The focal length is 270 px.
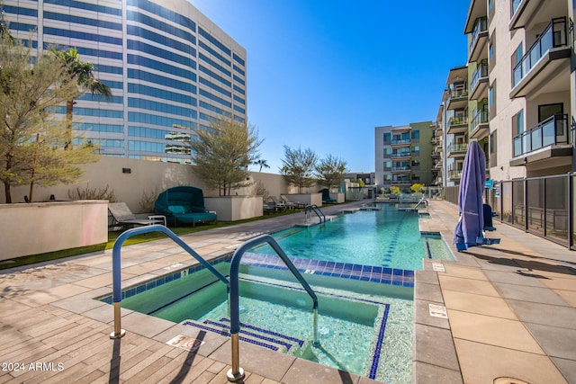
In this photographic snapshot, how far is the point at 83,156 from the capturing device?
24.7 feet

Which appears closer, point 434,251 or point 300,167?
point 434,251

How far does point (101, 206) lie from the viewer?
7398mm

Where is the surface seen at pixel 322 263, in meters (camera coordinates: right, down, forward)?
(0.75, 1.55, 5.85)

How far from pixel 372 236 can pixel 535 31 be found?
10667mm

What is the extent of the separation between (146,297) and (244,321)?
5.56ft

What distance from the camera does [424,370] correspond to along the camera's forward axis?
207cm

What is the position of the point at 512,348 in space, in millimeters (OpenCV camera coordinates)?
(1996, 1392, 2391)

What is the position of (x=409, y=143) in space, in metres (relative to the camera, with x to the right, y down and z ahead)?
(22.24, -8.86, 49.06)

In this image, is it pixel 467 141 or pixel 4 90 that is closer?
pixel 4 90

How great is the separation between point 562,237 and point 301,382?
867 centimetres

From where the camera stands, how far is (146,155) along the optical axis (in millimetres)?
45688

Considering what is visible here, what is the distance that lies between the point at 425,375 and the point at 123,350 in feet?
8.33

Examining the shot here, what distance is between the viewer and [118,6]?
141 feet

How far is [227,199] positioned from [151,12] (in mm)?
48933

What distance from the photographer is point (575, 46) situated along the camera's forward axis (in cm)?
786

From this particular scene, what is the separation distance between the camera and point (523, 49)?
11430mm

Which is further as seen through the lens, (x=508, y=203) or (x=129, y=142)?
(x=129, y=142)

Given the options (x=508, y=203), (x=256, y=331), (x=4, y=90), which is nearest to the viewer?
(x=256, y=331)

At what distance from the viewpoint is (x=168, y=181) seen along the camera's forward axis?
41.8 ft

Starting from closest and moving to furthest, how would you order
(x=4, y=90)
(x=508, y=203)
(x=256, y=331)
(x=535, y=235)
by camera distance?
(x=256, y=331)
(x=4, y=90)
(x=535, y=235)
(x=508, y=203)

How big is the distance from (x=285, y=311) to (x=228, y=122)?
40.4 ft

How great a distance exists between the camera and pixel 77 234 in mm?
6969
